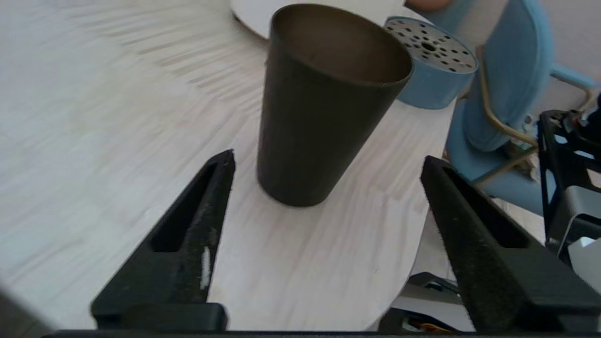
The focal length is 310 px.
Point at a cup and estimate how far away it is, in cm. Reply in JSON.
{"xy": [324, 108], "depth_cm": 15.5}
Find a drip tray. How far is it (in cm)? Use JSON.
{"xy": [432, 70], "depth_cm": 32.6}
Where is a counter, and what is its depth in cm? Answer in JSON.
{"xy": [94, 118], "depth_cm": 24.6}
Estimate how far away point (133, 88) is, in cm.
28.0
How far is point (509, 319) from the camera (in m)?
0.077
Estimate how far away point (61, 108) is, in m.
0.244
